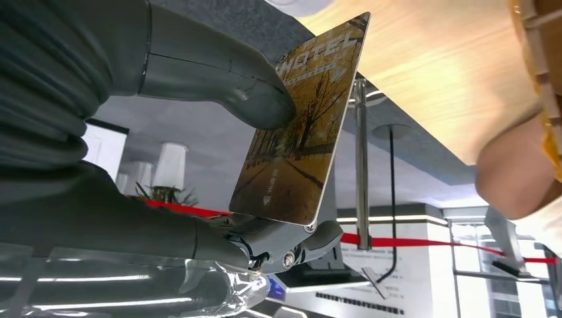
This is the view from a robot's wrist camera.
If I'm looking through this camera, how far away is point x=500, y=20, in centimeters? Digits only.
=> 21.9
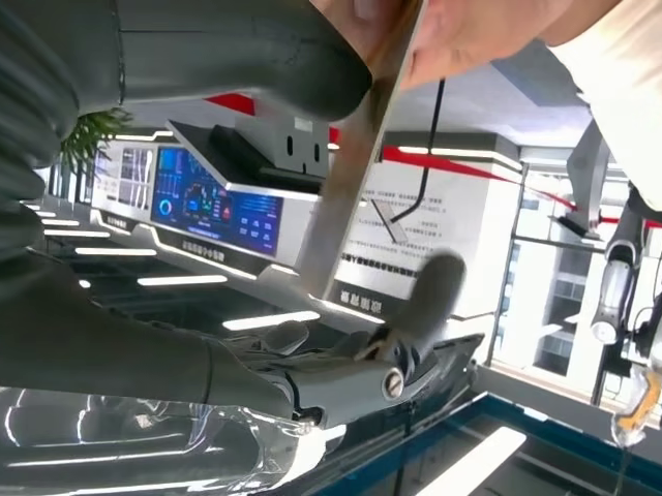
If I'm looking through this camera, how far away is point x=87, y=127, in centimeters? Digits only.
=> 261.5
